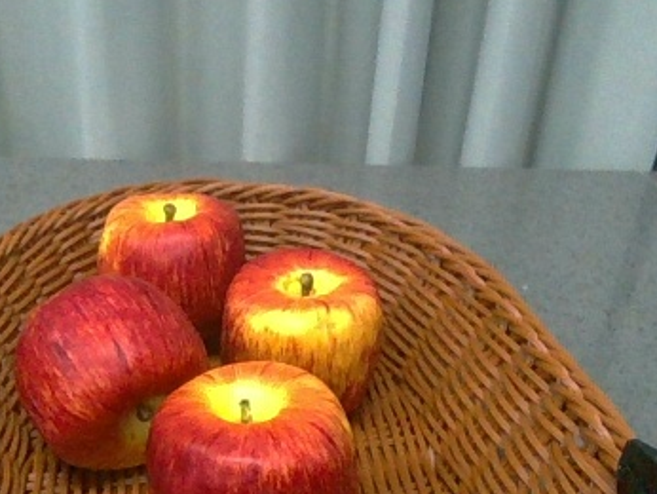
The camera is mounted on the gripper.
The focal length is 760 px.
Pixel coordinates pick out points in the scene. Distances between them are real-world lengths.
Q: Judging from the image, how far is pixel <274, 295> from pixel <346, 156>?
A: 39.1 centimeters.
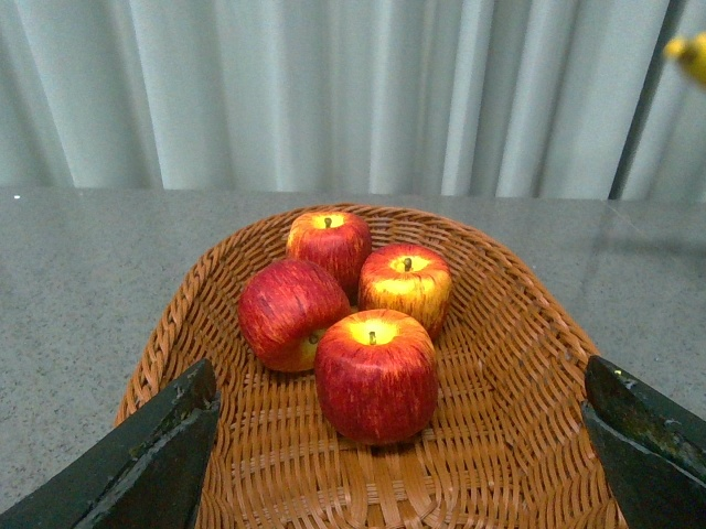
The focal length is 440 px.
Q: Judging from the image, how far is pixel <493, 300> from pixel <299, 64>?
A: 41.1 centimeters.
